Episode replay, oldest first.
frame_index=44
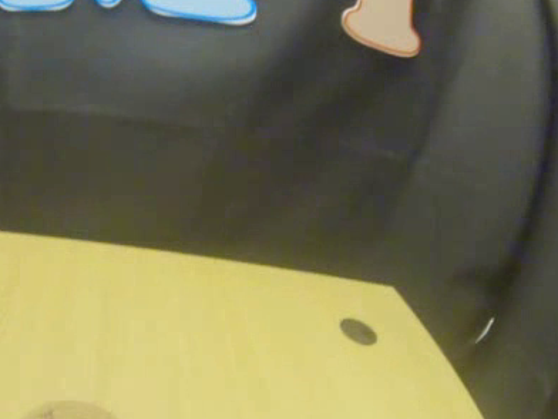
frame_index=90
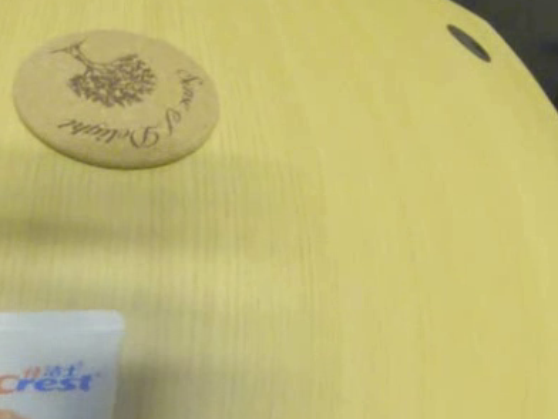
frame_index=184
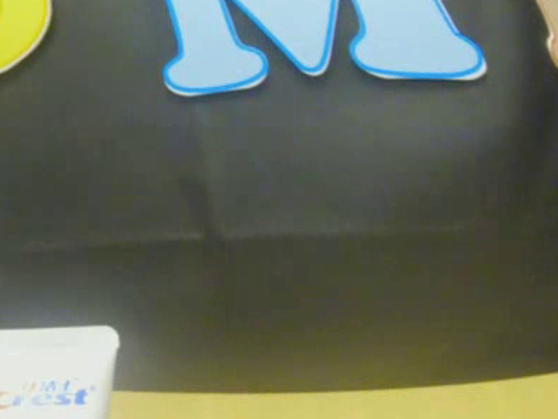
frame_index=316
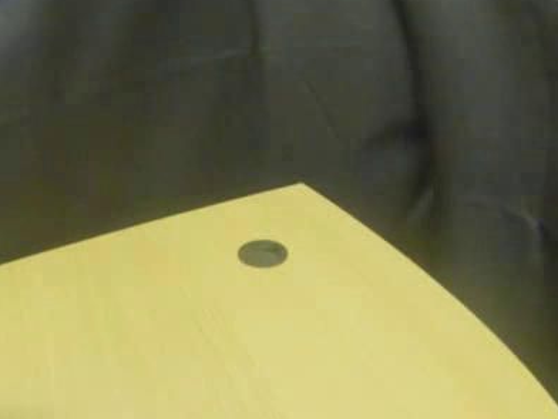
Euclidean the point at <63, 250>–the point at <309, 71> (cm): 45.7
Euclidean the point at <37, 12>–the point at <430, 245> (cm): 73.3
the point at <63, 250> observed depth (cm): 54.4
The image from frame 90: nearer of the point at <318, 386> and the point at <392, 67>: point at <318, 386>
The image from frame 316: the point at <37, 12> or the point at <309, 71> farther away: point at <309, 71>
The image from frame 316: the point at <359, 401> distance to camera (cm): 31.6
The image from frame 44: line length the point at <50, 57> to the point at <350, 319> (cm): 57.3
